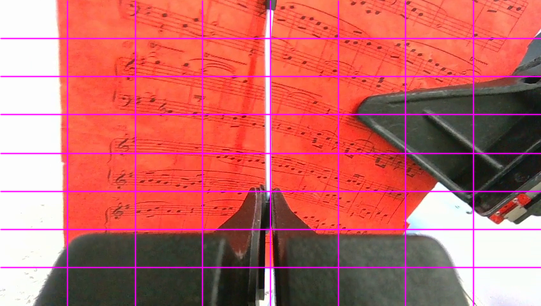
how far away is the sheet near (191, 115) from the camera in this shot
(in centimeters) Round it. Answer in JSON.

{"estimate_cm": 15}

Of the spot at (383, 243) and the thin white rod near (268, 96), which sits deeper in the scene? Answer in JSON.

{"estimate": "thin white rod near (268, 96)"}

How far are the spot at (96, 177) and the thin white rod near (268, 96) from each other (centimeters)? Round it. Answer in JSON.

{"estimate_cm": 10}

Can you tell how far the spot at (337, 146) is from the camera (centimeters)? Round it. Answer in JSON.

{"estimate_cm": 17}

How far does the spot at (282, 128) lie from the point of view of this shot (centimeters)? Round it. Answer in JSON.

{"estimate_cm": 16}

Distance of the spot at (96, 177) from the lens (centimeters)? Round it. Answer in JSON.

{"estimate_cm": 15}

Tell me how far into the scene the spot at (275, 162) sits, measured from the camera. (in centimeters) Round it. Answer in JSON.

{"estimate_cm": 17}

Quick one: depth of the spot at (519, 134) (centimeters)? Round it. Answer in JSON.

{"estimate_cm": 14}

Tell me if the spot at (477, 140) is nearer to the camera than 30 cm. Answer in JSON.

{"estimate": true}

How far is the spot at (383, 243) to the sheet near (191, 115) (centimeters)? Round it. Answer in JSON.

{"estimate_cm": 13}

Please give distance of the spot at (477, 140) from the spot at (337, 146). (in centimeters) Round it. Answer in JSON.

{"estimate_cm": 8}

